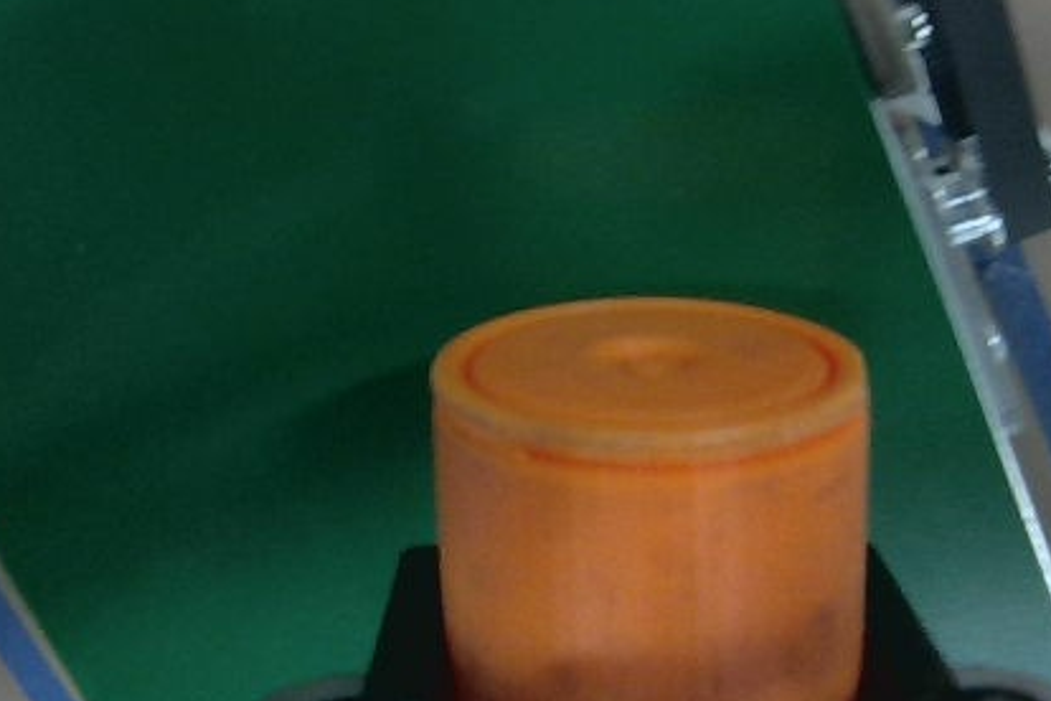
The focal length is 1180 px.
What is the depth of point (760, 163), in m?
0.16
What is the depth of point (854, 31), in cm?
15.5
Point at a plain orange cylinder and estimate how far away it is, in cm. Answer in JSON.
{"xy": [651, 460], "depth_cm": 11.5}
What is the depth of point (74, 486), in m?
0.18
